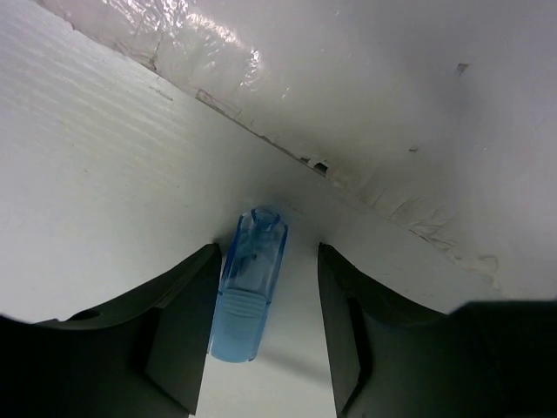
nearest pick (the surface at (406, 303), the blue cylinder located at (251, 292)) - the surface at (406, 303)
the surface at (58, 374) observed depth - 47 mm
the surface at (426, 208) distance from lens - 134 mm
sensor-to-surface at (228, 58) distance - 108 mm
